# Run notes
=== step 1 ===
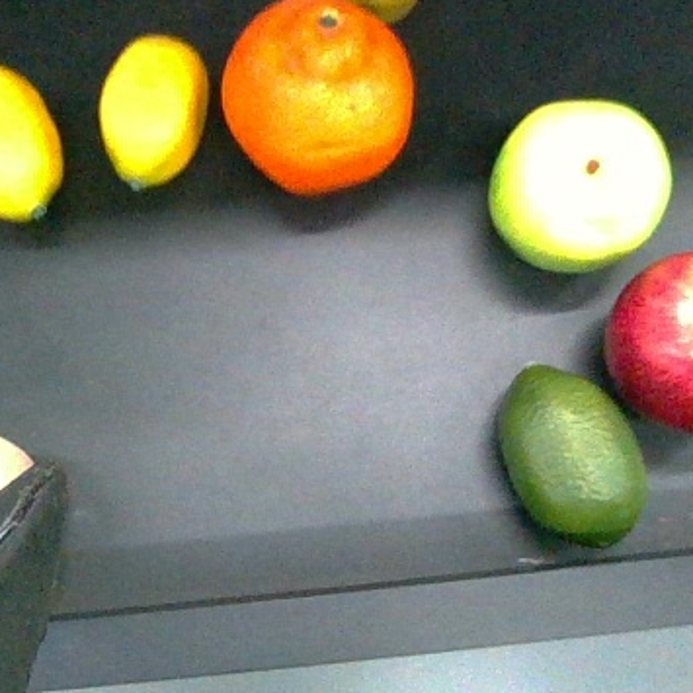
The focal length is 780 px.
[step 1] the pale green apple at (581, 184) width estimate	8.6 centimetres
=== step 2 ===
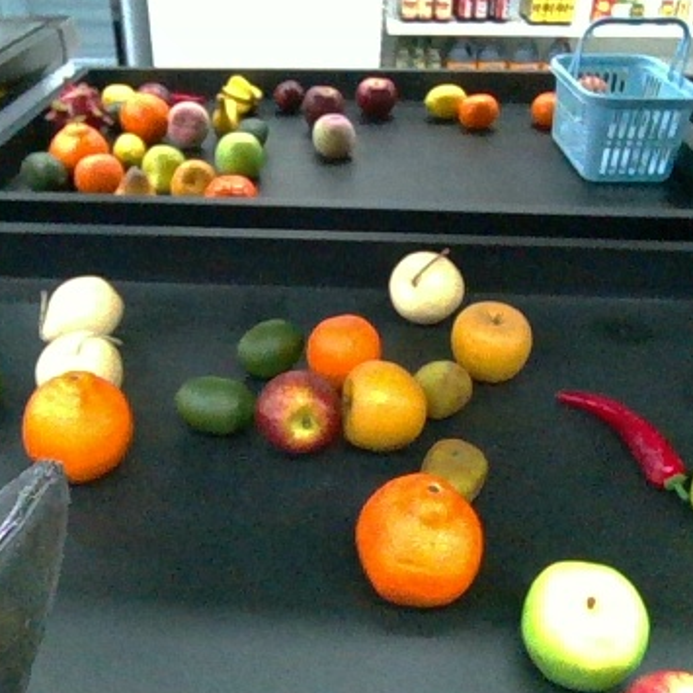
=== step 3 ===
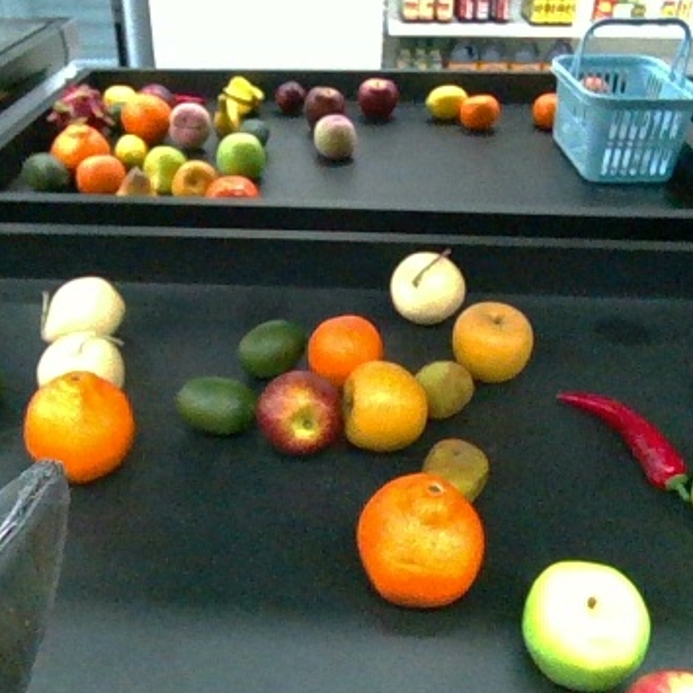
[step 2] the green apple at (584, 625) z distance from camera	52.4 centimetres
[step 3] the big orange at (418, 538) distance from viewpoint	56.1 centimetres
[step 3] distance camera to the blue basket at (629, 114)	138.2 centimetres
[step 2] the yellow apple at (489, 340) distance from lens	83.5 centimetres
